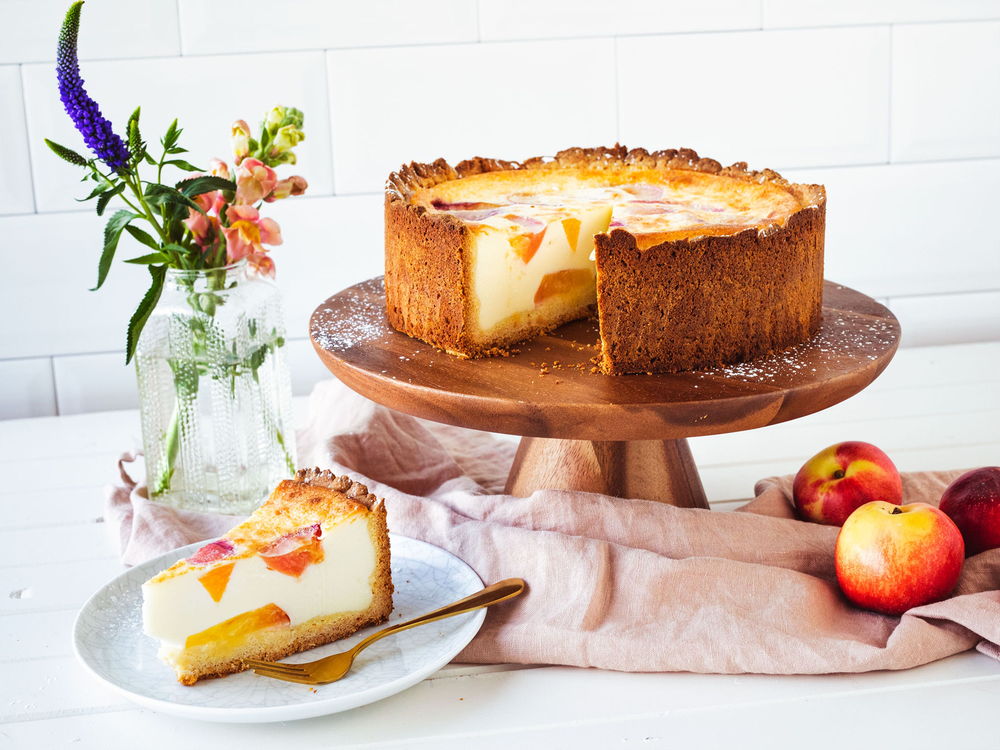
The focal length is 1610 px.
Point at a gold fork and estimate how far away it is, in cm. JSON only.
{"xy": [347, 658], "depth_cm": 78.3}
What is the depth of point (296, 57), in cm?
127.8
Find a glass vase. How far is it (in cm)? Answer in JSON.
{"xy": [215, 391], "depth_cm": 97.4}
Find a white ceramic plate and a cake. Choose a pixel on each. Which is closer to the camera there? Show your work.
White ceramic plate: pixel (268, 696), depth ≈ 76.4 cm
Cake: pixel (604, 256), depth ≈ 86.5 cm
Comparison: 76.4 < 86.5
Answer: white ceramic plate
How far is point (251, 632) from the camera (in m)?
0.80
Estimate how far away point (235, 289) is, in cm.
96.6
